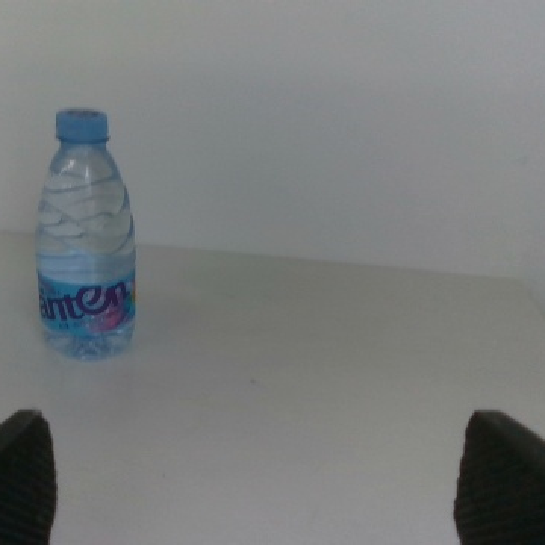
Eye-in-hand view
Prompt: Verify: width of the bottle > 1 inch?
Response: Yep.

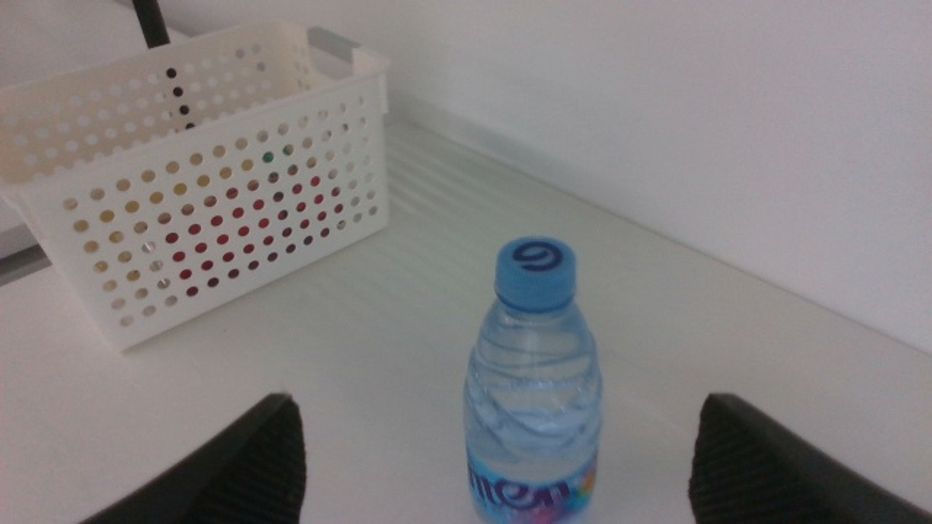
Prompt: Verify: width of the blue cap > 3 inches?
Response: Nope.

